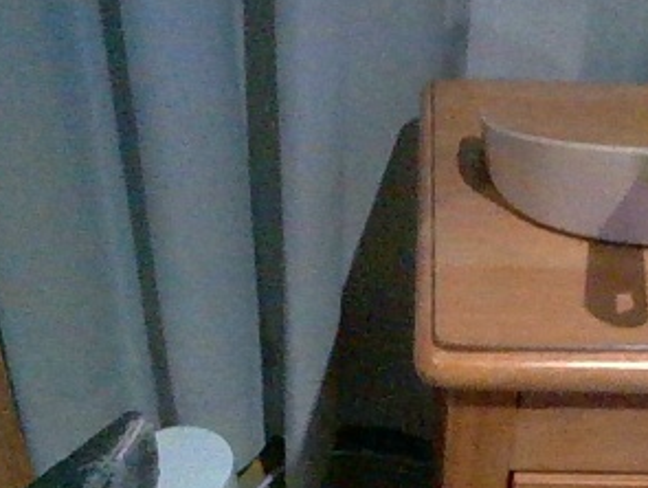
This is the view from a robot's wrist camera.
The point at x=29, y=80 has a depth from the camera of 76 cm.
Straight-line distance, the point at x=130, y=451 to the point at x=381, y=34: 72 cm.
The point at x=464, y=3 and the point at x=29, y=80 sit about 37 cm from each other.
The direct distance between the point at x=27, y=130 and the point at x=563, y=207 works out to 48 cm.
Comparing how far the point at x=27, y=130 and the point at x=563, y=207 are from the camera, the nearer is the point at x=563, y=207.
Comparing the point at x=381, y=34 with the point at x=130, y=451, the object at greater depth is the point at x=381, y=34.
